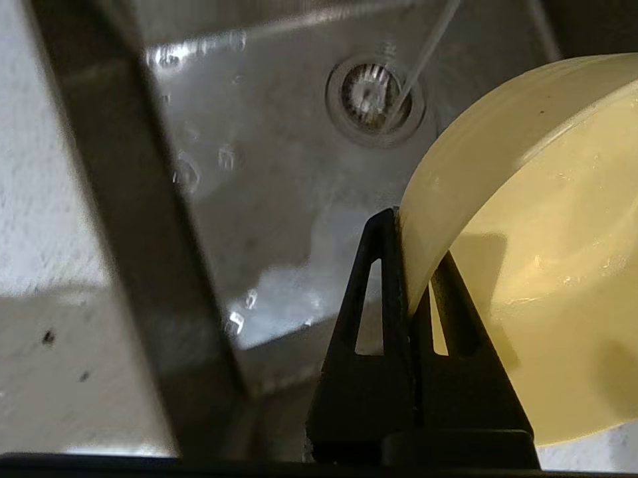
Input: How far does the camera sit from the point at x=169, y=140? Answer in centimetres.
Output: 48.8 cm
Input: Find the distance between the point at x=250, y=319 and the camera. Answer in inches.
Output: 18.4 in
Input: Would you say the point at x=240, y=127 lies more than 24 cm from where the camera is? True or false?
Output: true
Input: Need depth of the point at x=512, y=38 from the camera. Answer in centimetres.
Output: 53.3 cm
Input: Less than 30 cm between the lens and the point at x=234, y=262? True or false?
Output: false
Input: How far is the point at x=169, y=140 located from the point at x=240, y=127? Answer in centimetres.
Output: 7.6 cm
